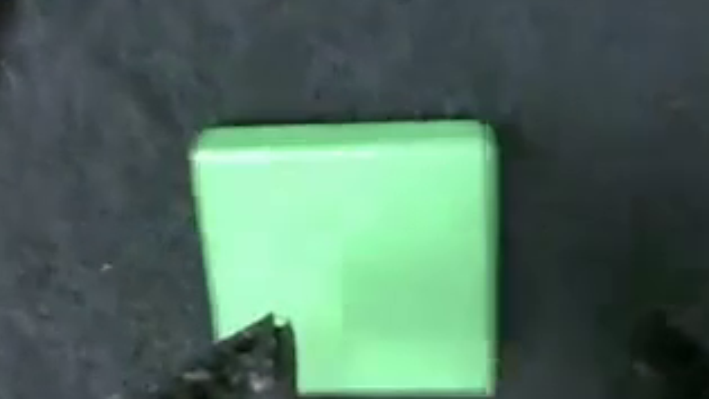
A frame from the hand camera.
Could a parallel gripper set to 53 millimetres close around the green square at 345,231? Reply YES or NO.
YES

